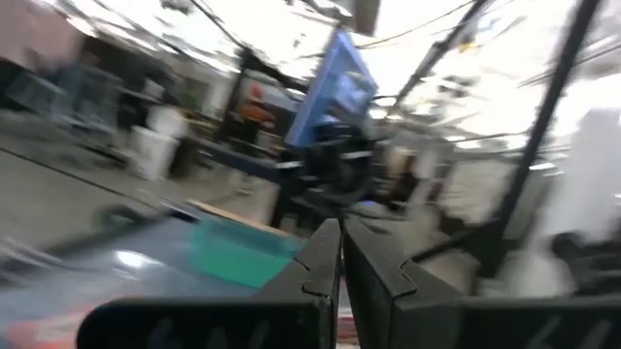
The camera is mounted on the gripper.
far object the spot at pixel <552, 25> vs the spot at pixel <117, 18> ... the spot at pixel <117, 18>
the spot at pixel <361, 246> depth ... 0.08 meters
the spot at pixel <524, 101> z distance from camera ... 3.81 meters
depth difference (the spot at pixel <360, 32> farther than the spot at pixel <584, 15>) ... 3.31 meters
